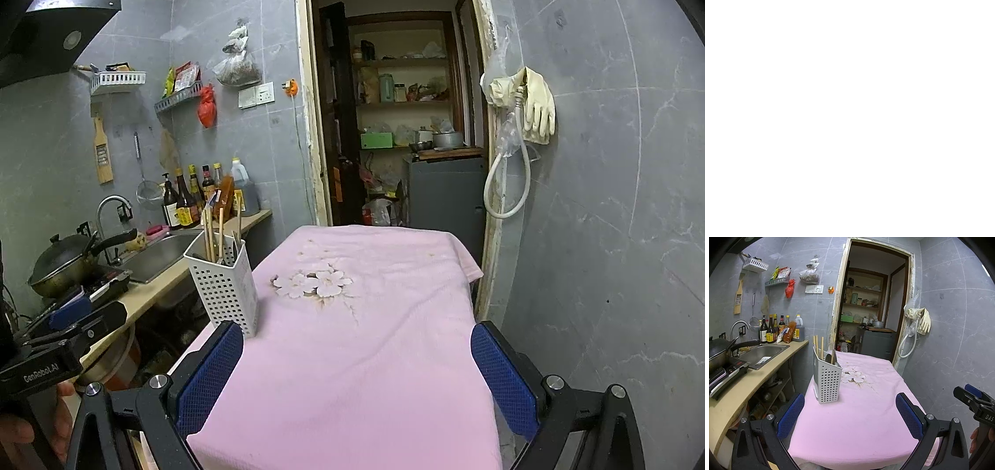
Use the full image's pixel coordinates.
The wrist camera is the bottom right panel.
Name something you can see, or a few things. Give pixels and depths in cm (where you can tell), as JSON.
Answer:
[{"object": "doorway", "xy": [870, 317], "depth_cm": 223.6}, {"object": "pink-clothed table", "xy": [861, 416], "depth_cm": 32.9}, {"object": "counter", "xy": [744, 385]}, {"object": "hose", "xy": [915, 340], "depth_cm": 90.5}, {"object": "sink", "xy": [762, 353], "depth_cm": 75.1}, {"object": "white perforated utensil holder", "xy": [828, 380], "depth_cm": 32.5}]

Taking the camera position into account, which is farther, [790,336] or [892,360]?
[892,360]

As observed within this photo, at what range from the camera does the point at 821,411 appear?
0.323 m

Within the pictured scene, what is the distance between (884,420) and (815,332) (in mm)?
948

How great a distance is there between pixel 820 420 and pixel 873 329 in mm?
1331

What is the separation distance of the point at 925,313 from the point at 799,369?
1382 mm

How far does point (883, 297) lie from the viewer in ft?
6.268

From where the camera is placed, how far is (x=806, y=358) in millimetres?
1093

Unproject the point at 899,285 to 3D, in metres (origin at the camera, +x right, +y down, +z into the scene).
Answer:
(0.809, -1.269, 1.367)

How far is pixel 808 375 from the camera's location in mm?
1172

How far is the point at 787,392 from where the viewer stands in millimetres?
1136

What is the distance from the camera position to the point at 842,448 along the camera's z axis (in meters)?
0.216

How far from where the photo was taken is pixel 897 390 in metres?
0.488

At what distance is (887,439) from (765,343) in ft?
3.651

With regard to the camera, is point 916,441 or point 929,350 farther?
point 929,350

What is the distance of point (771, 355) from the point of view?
0.780 meters

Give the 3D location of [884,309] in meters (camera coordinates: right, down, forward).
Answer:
(0.708, -1.067, 1.994)

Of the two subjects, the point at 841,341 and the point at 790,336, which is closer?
the point at 790,336
